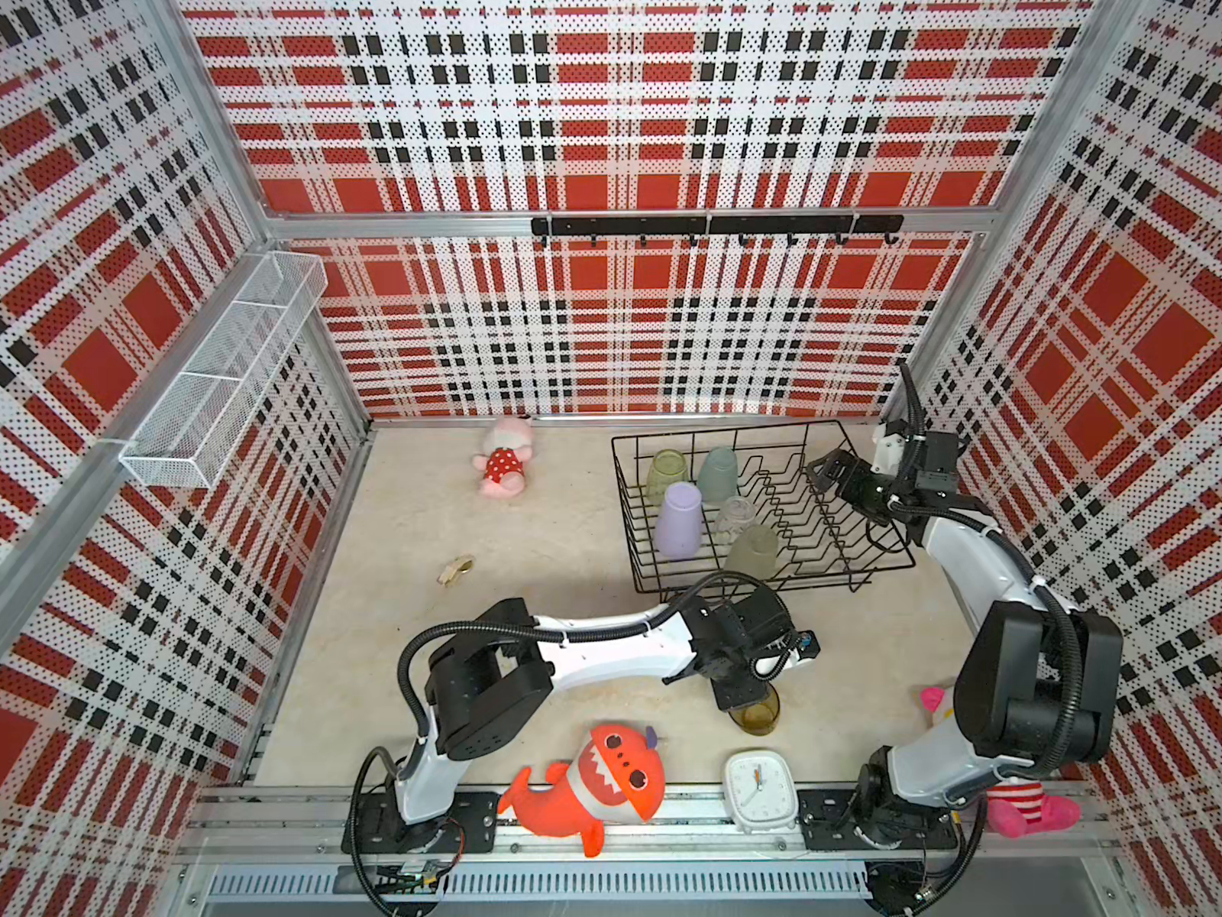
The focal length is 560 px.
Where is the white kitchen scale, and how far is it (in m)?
(762, 785), 0.753 m
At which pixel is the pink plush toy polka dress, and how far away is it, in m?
(506, 442), 1.107 m
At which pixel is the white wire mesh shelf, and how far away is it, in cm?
(221, 388), 75.5 cm
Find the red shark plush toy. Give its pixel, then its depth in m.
(621, 769), 0.711 m
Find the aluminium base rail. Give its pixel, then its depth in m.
(244, 850), 0.730 m
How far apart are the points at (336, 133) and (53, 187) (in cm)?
36.2
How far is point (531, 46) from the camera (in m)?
0.742
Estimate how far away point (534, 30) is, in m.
0.730
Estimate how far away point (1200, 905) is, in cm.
63.4
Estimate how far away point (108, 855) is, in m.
0.635
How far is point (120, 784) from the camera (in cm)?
65.2
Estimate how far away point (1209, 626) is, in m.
0.619
